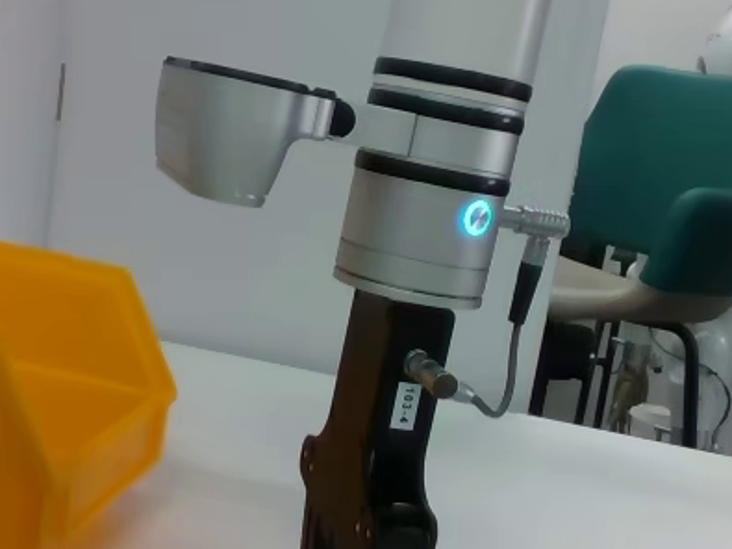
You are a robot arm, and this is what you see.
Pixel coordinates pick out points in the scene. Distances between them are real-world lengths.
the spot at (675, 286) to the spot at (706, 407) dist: 0.59 meters
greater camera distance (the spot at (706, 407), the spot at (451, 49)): the spot at (706, 407)
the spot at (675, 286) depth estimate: 1.46 meters
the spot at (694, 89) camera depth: 1.77 meters
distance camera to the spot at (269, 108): 0.37 meters
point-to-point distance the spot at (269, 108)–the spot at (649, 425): 1.95 meters
